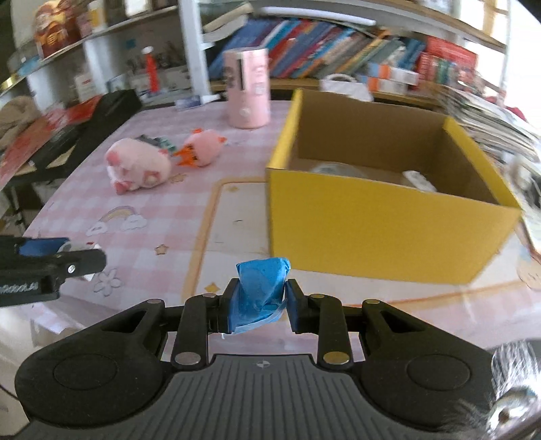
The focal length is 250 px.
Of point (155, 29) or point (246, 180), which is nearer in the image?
point (246, 180)

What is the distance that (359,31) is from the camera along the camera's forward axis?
0.511 m

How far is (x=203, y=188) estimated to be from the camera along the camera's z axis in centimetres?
35.5

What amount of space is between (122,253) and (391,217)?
29.1 centimetres

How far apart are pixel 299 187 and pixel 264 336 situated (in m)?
0.130

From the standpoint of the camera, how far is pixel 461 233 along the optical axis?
6.58 inches

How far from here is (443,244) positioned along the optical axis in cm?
18.2

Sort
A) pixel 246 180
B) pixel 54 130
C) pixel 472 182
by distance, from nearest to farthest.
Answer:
1. pixel 472 182
2. pixel 246 180
3. pixel 54 130

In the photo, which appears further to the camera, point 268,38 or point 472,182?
point 268,38

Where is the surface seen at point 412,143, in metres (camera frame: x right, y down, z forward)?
(0.229, -0.125, 0.320)

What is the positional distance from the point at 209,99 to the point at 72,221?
0.466 metres

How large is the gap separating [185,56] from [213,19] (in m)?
0.168

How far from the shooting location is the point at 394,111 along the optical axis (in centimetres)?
29.7

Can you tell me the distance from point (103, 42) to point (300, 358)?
1.057 metres

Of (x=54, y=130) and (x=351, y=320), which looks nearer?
(x=351, y=320)

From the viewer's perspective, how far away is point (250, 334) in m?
0.210

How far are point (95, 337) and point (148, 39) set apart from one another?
107.5cm

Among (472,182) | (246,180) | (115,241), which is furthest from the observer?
(246,180)

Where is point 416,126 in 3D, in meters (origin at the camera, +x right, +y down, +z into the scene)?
(0.227, -0.145, 0.301)

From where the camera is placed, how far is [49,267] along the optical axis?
0.339 ft

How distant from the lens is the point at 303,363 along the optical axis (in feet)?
0.181

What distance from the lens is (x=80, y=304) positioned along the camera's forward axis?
228 millimetres

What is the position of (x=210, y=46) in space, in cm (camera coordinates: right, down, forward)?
(-14.6, -51.1, 58.2)
